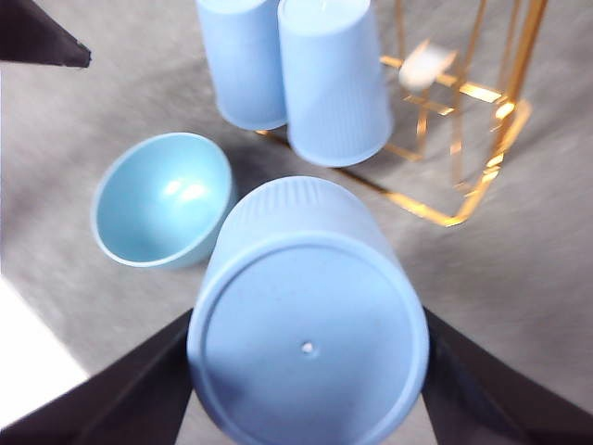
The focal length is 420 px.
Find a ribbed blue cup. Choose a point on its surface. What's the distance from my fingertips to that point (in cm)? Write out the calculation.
Where the fingertips would meet: at (307, 321), depth ≈ 12.3 cm
Ribbed blue cup: at (306, 316), depth ≈ 9.4 cm
Forward = object depth − fingertip depth = 9.4 − 12.3 = -2.9 cm
Right of the fingertips ≈ 0.0 cm
Down from the fingertips ≈ -0.8 cm
Distance = √(forward² + right² + down²) = √((-2.9)² + 0.0² + (-0.8)²) = 3.0 cm
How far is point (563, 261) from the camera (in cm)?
28.9
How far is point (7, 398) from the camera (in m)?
0.35
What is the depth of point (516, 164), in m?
0.33
